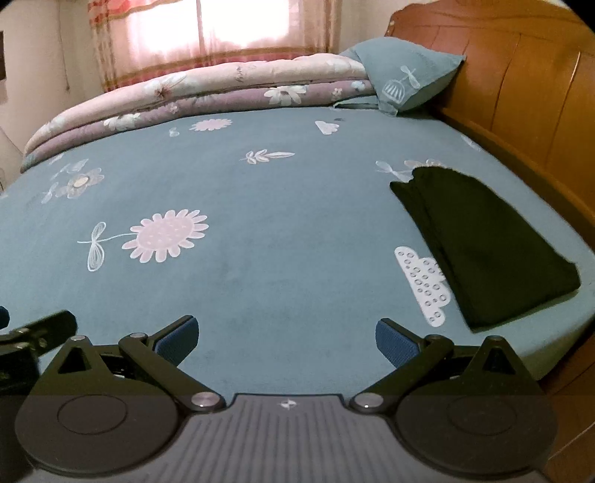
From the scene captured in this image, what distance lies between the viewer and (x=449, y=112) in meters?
0.836

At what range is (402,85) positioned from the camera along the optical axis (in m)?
0.829

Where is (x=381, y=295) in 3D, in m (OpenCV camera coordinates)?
(0.106, 0.045, 0.313)

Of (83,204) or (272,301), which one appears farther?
(83,204)

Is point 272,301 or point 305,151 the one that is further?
point 305,151

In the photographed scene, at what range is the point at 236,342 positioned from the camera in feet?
0.905

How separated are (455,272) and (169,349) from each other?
1.066ft

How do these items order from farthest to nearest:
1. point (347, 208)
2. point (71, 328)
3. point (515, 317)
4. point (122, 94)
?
point (122, 94) > point (347, 208) > point (515, 317) > point (71, 328)

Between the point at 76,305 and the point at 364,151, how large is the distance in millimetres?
670

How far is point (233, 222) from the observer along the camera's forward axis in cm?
42.5

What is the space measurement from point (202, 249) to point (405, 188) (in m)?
0.362

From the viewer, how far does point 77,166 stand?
27.90 inches

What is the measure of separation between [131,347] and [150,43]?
2.779 meters

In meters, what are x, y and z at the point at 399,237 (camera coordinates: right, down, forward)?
(0.160, -0.028, 0.387)

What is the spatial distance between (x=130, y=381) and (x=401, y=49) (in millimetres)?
1291

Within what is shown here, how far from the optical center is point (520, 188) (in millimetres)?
514

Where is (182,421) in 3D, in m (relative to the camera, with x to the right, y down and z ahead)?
(-0.024, 0.037, 0.050)

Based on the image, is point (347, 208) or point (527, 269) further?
point (347, 208)

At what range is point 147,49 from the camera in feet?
5.607

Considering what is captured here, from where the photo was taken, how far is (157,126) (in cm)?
92.9

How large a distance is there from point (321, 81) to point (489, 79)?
66.4cm

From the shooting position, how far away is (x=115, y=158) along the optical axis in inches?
27.80

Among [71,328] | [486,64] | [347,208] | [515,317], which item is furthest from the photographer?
[486,64]
